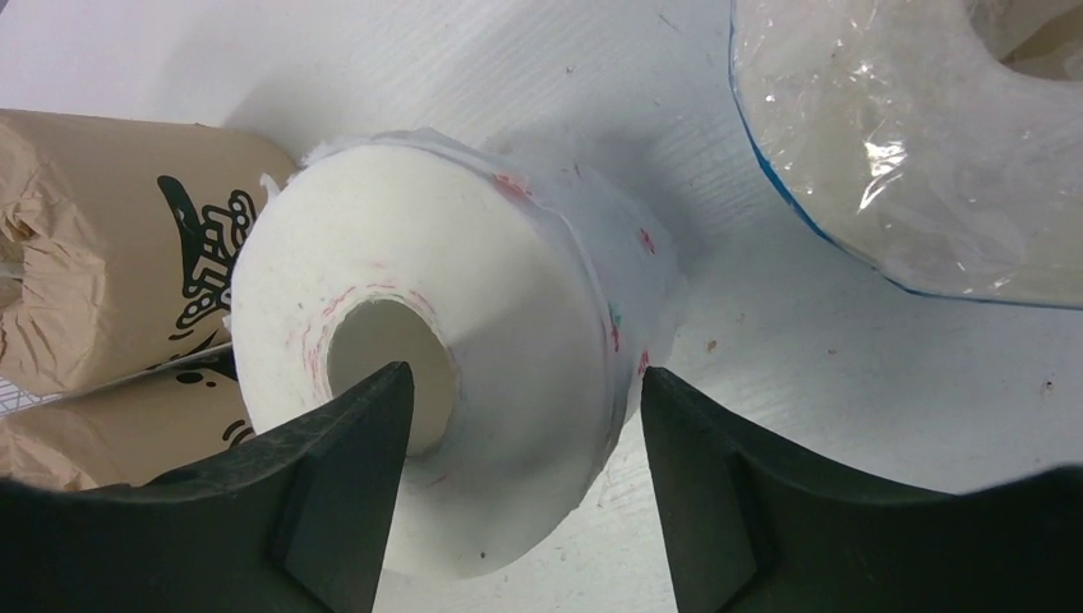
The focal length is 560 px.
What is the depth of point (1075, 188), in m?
0.090
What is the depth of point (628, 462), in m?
0.241
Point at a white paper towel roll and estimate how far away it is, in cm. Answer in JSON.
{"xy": [448, 262], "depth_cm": 12.2}
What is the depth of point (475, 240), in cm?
11.9
